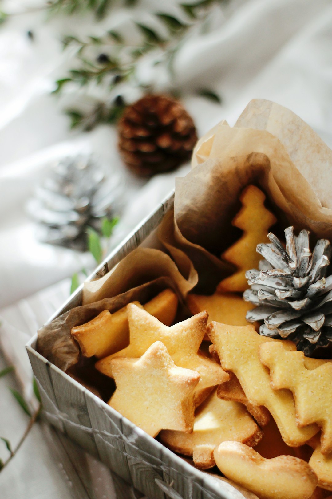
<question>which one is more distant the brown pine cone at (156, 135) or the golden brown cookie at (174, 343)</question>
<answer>The brown pine cone</answer>
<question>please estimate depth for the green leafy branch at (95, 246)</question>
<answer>38.9 centimetres</answer>
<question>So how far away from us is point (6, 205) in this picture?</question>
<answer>51.5 centimetres</answer>
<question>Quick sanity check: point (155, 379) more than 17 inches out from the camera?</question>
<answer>Nope</answer>
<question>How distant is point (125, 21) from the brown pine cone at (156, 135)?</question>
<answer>9.2 centimetres</answer>
